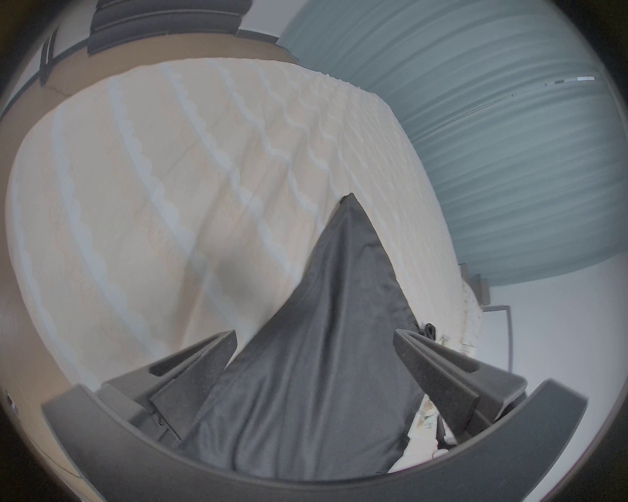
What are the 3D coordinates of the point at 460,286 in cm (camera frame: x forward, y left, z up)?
(106.2, -116.1, -27.1)

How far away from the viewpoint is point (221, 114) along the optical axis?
0.160 meters

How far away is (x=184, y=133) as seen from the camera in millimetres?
130

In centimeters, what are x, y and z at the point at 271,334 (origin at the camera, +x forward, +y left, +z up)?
(15.0, 4.0, -7.9)

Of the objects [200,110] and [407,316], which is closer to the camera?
[200,110]

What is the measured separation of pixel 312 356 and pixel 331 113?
0.454 metres

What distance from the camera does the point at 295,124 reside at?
237 millimetres

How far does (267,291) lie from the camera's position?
163 mm

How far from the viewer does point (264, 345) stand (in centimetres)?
14.4

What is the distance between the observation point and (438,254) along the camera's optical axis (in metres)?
0.650

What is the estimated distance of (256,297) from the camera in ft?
0.509

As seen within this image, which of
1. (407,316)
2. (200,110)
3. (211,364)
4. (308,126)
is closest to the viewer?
(211,364)

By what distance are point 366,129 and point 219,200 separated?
0.482m

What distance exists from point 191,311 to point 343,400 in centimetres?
22.7

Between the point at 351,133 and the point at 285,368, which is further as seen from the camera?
the point at 351,133

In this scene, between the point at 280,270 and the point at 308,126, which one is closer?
the point at 280,270

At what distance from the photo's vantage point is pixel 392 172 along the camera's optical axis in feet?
1.499

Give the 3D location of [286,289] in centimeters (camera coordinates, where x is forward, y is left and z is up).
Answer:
(17.5, 2.8, -4.0)

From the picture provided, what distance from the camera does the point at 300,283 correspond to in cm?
18.2

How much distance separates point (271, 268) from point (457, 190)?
5.423 ft

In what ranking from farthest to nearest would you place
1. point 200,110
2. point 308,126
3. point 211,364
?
1. point 308,126
2. point 200,110
3. point 211,364

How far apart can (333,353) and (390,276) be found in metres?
0.184

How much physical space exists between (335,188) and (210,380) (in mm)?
270
